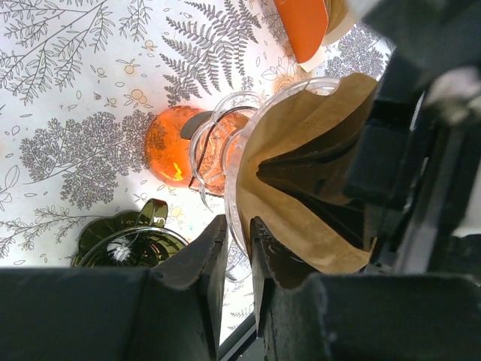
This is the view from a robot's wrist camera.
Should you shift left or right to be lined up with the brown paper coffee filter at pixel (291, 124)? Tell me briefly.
Right, judging by the image.

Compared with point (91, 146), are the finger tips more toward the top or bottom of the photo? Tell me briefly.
The finger tips are nearer the bottom of the photo than point (91, 146).

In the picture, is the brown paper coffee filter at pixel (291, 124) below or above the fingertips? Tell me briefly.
The brown paper coffee filter at pixel (291, 124) appears above the fingertips in the picture.

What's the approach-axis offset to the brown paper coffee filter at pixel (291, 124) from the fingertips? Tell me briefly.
Approx. 4.3 cm.

